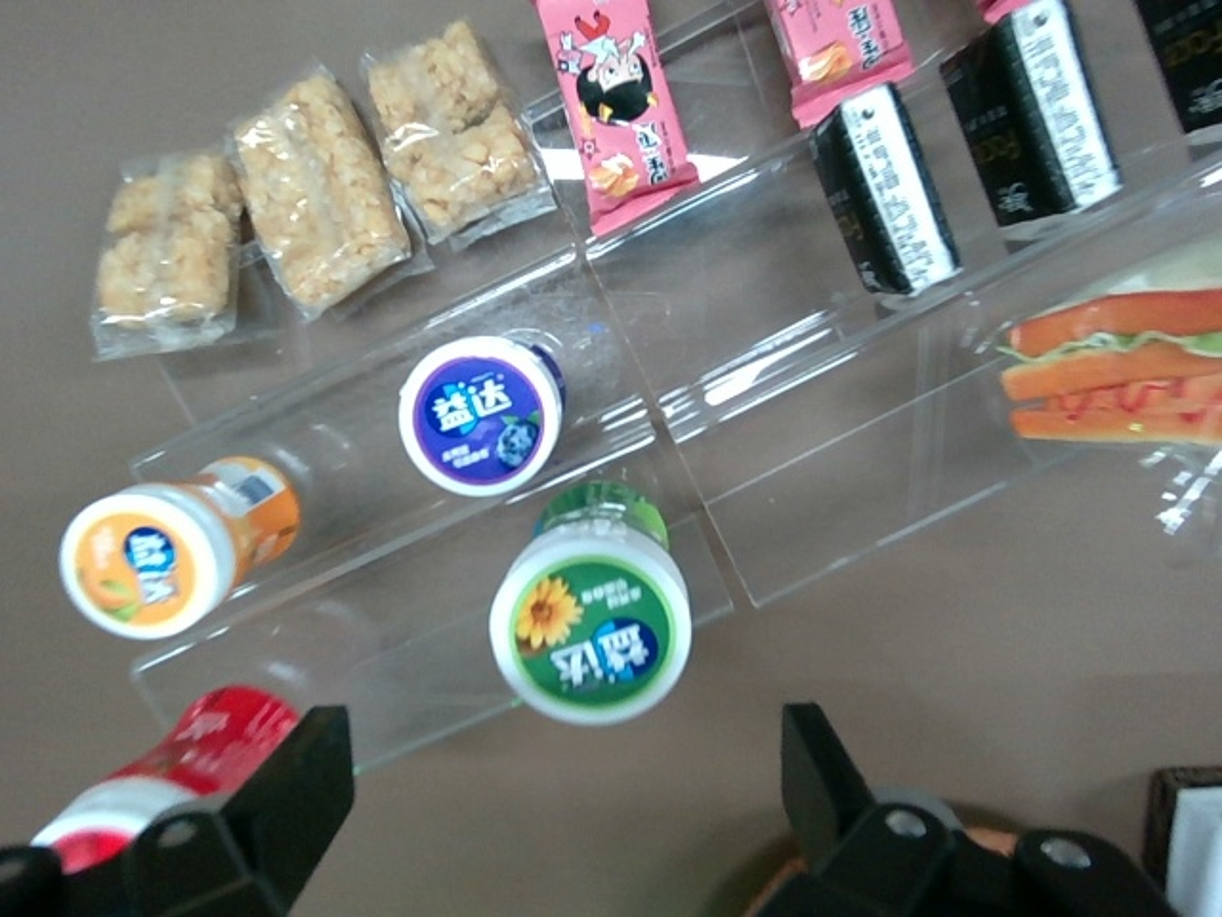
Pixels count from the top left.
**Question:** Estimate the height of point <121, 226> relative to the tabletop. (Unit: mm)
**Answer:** 39 mm

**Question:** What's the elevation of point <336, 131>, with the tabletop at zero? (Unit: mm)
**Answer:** 40 mm

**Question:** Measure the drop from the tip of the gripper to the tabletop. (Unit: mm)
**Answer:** 277 mm

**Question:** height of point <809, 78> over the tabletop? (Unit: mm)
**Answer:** 65 mm

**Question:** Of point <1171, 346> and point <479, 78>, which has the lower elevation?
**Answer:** point <479, 78>

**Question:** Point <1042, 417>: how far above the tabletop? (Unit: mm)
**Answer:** 164 mm

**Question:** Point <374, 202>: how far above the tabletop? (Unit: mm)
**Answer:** 53 mm

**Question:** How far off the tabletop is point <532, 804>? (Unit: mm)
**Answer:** 0 mm

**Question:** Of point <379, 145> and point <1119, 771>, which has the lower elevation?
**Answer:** point <1119, 771>

